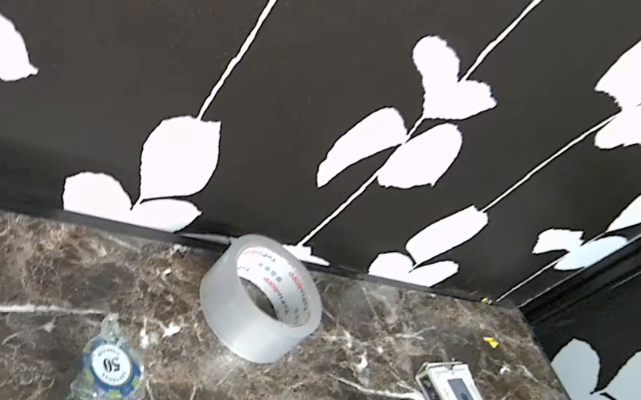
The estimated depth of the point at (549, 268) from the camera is 85.5 cm.
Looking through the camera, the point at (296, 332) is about 44.7 cm away.
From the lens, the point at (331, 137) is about 50.9 cm away.
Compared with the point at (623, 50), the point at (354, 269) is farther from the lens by 13.7 cm.
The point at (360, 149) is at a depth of 53.6 cm.
